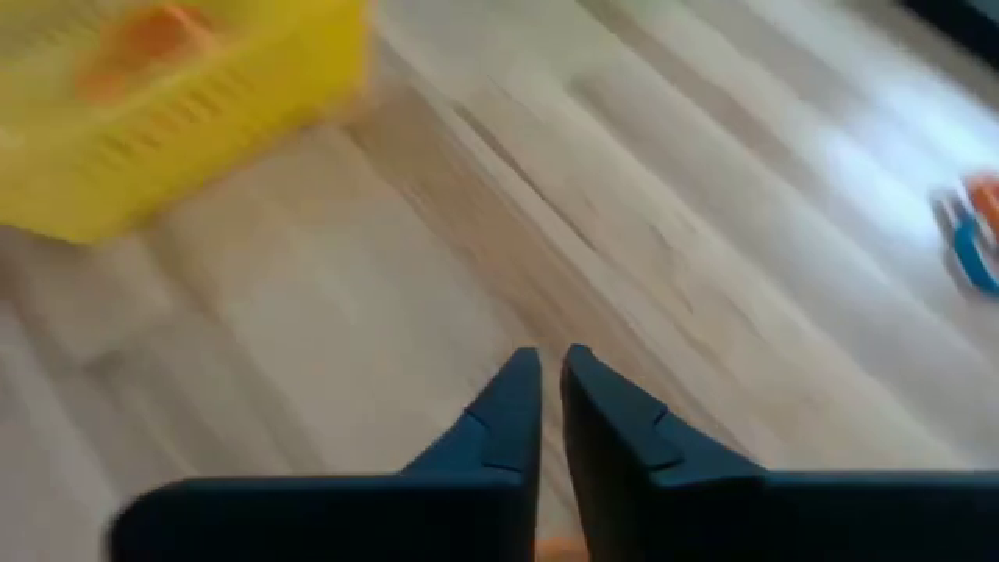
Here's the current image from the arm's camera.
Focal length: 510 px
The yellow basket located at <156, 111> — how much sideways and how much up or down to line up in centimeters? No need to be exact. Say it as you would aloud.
Twelve centimetres left, five centimetres up.
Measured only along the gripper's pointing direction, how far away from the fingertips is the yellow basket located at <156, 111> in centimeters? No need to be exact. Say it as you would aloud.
Six centimetres.
